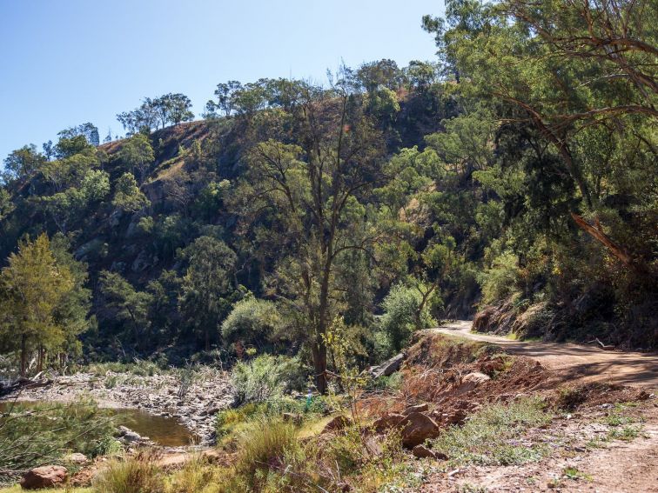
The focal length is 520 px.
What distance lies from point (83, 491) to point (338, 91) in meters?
14.7

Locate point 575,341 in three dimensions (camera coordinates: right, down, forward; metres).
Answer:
(7.06, 2.72, 15.02)

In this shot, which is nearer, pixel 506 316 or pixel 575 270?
pixel 575 270

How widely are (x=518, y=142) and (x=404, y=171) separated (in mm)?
34858

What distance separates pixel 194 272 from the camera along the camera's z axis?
2411 inches

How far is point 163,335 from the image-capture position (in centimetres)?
6184

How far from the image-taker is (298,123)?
19203mm

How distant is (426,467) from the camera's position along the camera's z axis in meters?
5.96

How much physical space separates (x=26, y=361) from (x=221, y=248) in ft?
102

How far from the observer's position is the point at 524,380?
31.7ft

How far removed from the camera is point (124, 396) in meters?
34.2

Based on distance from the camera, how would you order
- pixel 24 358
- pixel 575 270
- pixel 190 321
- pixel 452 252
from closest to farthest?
pixel 575 270 < pixel 24 358 < pixel 452 252 < pixel 190 321

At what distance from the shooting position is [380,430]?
8.04 m

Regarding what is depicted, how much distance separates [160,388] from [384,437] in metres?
33.2

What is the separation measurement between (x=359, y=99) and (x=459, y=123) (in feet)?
102

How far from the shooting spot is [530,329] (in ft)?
58.5

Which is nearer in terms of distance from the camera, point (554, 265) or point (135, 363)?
point (554, 265)

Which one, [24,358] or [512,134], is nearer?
[512,134]

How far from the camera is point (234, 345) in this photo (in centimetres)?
4500

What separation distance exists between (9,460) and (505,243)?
27.9 m

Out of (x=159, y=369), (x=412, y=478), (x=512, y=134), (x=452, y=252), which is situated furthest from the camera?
(x=159, y=369)

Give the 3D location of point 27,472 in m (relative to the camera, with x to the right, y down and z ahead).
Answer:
(-5.40, 4.06, 9.40)

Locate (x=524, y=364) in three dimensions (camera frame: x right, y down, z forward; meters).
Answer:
(3.87, 2.35, 10.40)
